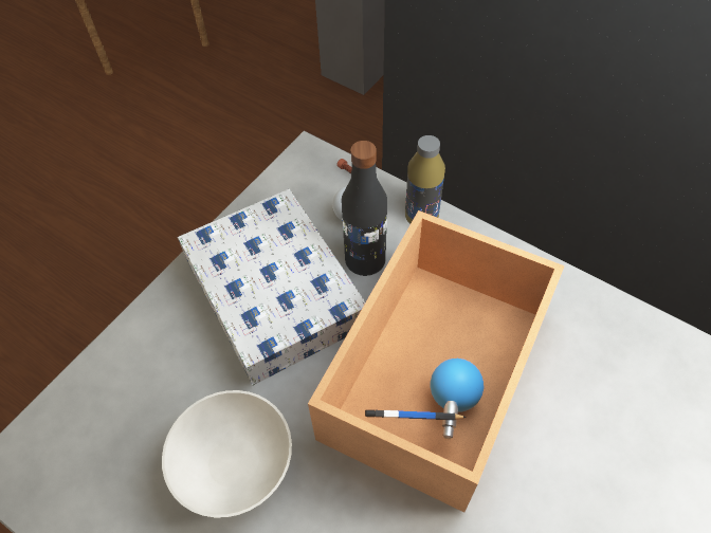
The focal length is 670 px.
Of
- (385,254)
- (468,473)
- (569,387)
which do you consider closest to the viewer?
(468,473)

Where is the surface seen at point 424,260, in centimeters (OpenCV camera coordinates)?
(9.9, -0.8, 95.3)

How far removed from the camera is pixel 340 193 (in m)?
0.99

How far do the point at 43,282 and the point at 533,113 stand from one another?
1.58 metres

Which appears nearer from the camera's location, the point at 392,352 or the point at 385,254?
the point at 392,352

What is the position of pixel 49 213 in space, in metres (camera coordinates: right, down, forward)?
(-0.994, -0.174, 2.214)

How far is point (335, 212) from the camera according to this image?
99.9cm

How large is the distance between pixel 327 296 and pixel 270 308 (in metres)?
0.08

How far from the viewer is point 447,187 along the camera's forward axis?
1.46 m

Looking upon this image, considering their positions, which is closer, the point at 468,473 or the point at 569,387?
the point at 468,473

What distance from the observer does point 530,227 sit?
1388 millimetres

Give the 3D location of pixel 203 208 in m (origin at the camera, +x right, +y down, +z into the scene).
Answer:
(-0.495, -0.188, 2.210)

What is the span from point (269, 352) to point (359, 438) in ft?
0.56

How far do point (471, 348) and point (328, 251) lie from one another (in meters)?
0.24

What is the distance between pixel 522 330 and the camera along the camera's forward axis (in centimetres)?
91.5

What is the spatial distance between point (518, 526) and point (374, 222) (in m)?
0.41

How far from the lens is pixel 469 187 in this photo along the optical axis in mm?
1412

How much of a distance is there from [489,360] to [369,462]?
0.21 meters

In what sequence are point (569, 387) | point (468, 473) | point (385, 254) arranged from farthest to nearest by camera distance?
point (385, 254)
point (569, 387)
point (468, 473)

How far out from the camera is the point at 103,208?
2219mm

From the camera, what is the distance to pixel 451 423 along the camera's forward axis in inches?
30.95

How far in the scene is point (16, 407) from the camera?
1.84m
